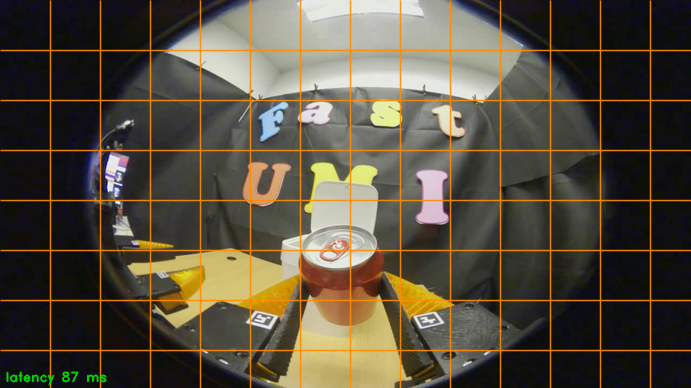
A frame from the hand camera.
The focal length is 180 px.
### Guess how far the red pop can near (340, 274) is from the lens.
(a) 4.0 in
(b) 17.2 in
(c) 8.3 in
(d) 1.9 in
a

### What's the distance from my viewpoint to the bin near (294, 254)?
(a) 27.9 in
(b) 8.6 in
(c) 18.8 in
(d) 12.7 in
d

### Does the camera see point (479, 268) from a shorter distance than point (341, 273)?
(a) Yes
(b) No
b

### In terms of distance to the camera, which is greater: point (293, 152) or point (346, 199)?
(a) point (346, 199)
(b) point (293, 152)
b

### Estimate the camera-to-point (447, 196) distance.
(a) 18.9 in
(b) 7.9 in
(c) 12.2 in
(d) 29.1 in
d

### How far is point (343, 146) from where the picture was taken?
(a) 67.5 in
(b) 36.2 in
b

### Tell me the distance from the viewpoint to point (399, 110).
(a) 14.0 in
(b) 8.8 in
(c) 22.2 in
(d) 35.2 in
d

